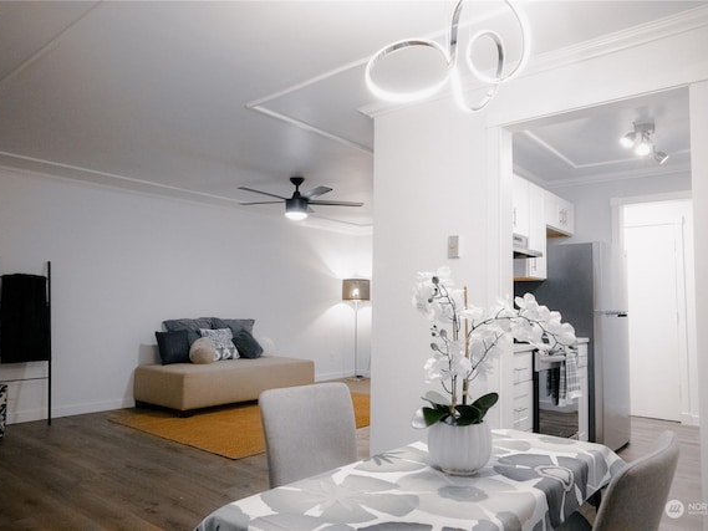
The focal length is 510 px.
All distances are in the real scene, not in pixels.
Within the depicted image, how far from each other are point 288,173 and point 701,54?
3.65 m

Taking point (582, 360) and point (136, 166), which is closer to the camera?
point (582, 360)

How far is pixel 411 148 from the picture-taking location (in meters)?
3.19

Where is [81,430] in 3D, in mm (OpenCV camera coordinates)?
(-2458, 1493, 4660)

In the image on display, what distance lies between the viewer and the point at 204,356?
5.79 metres

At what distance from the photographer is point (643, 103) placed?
2.48 meters

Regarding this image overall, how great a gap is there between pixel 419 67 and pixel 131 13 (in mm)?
1458

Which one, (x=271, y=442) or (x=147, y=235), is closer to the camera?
(x=271, y=442)

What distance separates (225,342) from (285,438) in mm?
4774

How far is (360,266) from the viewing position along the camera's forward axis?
877cm

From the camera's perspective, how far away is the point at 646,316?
5.59m

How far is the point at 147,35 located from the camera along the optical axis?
2558mm

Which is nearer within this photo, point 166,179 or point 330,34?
point 330,34

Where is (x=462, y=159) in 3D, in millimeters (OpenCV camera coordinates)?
(623, -609, 2948)

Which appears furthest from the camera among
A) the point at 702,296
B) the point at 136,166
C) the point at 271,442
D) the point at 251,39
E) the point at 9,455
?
the point at 136,166

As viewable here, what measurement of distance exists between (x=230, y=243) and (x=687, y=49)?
223 inches

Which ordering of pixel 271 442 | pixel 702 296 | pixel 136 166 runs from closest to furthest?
pixel 271 442
pixel 702 296
pixel 136 166

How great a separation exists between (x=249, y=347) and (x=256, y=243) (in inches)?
63.2

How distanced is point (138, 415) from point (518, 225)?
418cm

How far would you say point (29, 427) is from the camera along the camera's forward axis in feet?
15.7

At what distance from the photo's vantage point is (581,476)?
144 centimetres

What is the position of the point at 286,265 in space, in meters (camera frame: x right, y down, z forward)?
(-1.00, 0.00, 7.67)

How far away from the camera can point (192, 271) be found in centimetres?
650
